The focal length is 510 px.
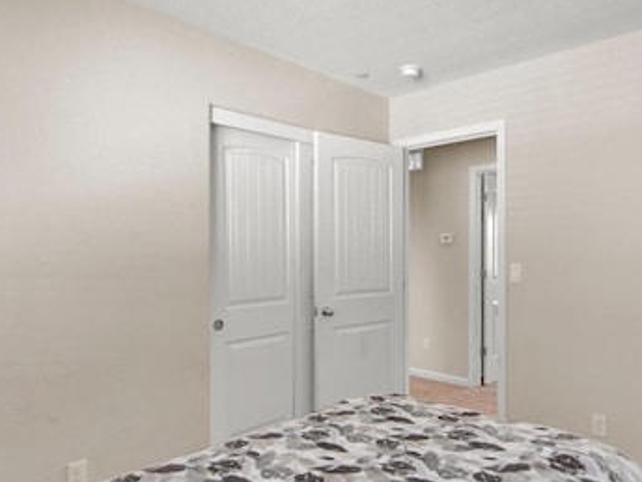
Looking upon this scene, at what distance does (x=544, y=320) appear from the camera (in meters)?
2.90

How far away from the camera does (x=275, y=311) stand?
3.12 meters

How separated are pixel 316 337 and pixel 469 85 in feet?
6.38

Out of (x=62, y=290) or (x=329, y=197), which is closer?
(x=62, y=290)

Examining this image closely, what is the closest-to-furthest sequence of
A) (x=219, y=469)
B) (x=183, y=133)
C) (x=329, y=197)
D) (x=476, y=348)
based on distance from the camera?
(x=219, y=469), (x=183, y=133), (x=329, y=197), (x=476, y=348)

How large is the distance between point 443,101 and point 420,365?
110 inches

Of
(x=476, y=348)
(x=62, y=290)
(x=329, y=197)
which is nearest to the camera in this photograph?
(x=62, y=290)

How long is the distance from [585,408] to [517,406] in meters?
0.40

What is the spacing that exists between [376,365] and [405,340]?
35 cm

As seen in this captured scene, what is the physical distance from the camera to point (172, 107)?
269cm

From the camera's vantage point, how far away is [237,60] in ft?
9.68

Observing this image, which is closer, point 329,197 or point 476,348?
point 329,197

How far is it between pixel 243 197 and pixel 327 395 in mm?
1355

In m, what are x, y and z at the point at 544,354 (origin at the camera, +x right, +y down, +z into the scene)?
(1.33, 0.67, 2.89)

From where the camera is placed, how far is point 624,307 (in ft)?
8.45

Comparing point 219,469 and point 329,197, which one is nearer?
point 219,469

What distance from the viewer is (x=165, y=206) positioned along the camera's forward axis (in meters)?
2.64

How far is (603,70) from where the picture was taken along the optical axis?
2705mm

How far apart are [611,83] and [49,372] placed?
10.2 feet

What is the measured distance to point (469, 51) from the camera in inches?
115

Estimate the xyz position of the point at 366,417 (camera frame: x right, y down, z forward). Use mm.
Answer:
(173, 643, 1816)

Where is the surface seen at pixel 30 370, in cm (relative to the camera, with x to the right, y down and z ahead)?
(-119, 54, 220)

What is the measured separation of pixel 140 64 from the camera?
2576 mm
